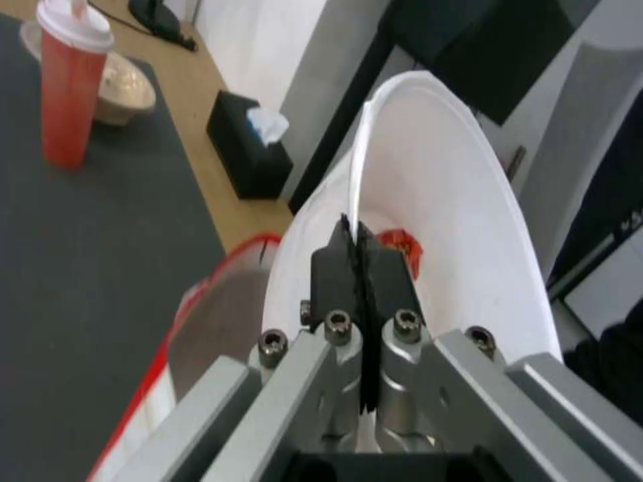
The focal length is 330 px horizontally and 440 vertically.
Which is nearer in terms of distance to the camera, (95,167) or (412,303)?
(412,303)

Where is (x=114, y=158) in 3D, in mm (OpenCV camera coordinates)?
(-405, -120, 628)

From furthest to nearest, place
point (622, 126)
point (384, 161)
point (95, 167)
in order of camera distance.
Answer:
1. point (622, 126)
2. point (95, 167)
3. point (384, 161)

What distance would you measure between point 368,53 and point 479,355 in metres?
0.861

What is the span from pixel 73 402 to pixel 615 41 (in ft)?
9.356

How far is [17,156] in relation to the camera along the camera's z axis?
0.517 metres

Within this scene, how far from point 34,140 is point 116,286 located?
262 millimetres

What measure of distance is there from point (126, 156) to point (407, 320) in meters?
0.709

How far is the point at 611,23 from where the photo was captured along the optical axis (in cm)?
194.8

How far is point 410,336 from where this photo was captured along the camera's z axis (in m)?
0.089

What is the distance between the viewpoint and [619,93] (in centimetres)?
106.6

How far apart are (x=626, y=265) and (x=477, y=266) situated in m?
2.438

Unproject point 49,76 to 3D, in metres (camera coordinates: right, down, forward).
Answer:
(-0.393, -0.177, 0.462)

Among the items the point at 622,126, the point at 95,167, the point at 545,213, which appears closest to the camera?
the point at 95,167

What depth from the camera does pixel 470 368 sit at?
0.071 metres

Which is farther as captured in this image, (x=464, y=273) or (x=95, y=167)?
(x=95, y=167)

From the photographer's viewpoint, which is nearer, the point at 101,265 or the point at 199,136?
the point at 101,265

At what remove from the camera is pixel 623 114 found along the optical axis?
1.054 m

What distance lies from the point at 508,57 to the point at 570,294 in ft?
5.511

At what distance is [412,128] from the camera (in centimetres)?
21.3

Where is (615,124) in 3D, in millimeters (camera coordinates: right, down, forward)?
(979, -290, 1068)

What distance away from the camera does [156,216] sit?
610 millimetres

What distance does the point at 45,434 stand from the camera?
358 millimetres
